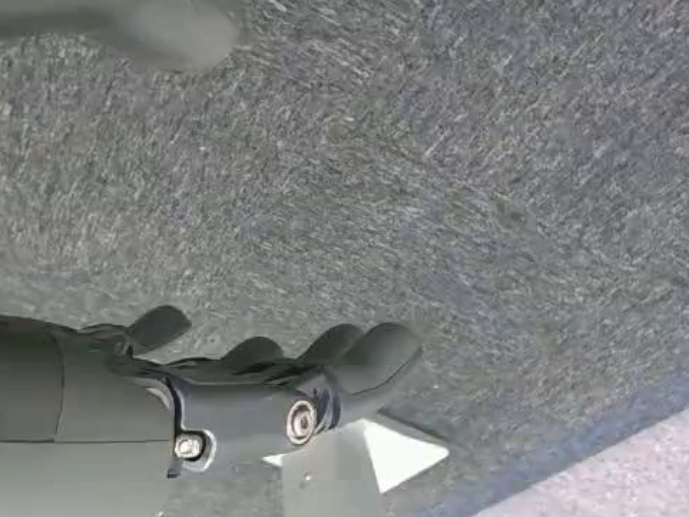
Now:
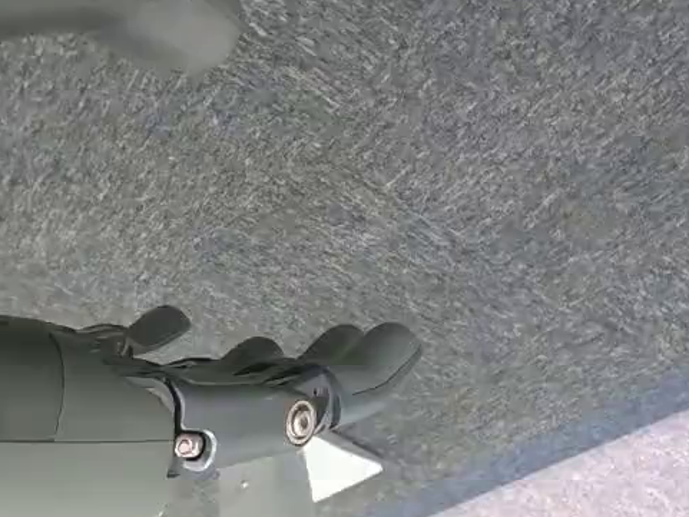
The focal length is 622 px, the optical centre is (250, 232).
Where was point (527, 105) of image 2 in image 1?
[567, 52]
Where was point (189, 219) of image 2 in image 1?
[227, 210]
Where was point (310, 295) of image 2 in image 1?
[356, 277]
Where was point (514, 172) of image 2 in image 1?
[560, 126]
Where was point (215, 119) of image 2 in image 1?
[243, 103]
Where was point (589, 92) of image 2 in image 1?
[634, 30]
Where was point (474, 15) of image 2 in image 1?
out of view
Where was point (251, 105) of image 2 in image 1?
[278, 84]
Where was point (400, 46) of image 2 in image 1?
[425, 5]
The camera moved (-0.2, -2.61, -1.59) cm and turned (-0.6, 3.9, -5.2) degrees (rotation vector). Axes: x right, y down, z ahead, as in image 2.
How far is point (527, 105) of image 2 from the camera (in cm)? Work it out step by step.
Match in image 1: (567, 52)
Lens distortion: small
Without the rotation = (567, 52) rotated by (0.6, -3.9, 5.2) degrees = (531, 78)
Parallax in y = 78 - 105 = -27 px
Pixels from centre = 78 - 232 = -154 px
Depth = (focal length * move down - pixels from centre * move ahead) / parallax = (622 * (-2.61) - (-154) * (-1.59)) / (-27) = (-1623.42 - 244.86) / (-27) = -1868.28 / (-27) = 69.2 cm
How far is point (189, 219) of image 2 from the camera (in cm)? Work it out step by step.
Match in image 1: (227, 210)
Lens distortion: small
Without the rotation = (227, 210) rotated by (0.6, -3.9, 5.2) degrees = (187, 199)
Parallax in y = 199 - 219 = -20 px
Pixels from centre = 199 - 232 = -33 px
Depth = (focal length * move down - pixels from centre * move ahead) / parallax = (622 * (-2.61) - (-33) * (-1.59)) / (-20) = (-1623.42 - 52.47) / (-20) = -1675.89 / (-20) = 83.8 cm
